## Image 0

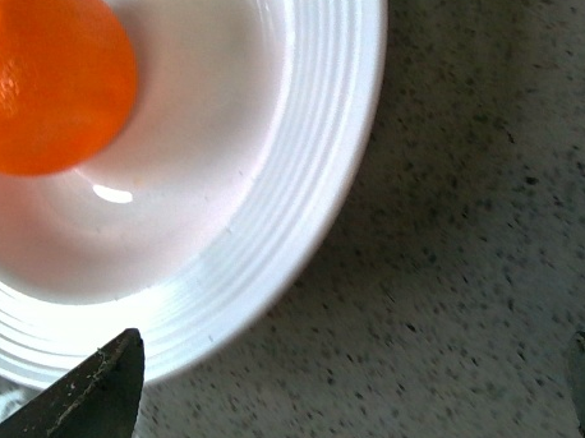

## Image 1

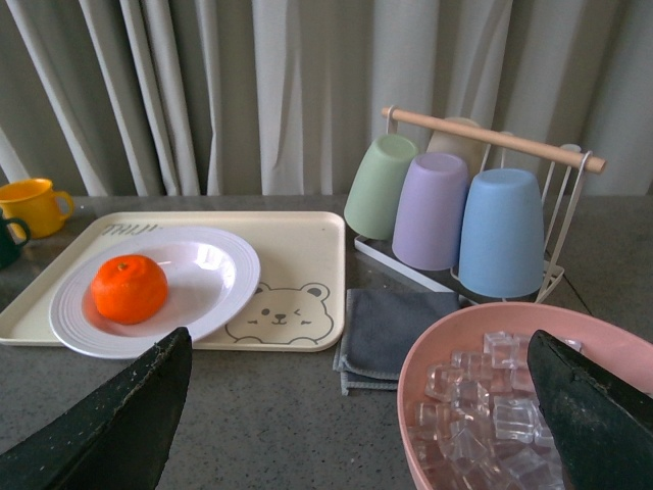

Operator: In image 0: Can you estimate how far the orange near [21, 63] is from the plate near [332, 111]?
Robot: 3.7 inches.
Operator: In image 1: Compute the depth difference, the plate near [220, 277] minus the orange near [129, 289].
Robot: 3.1 inches.
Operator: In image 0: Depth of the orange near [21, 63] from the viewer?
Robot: 6.1 inches.
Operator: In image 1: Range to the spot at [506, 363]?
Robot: 11.9 inches.
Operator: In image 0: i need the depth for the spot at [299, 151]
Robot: 5.6 inches.
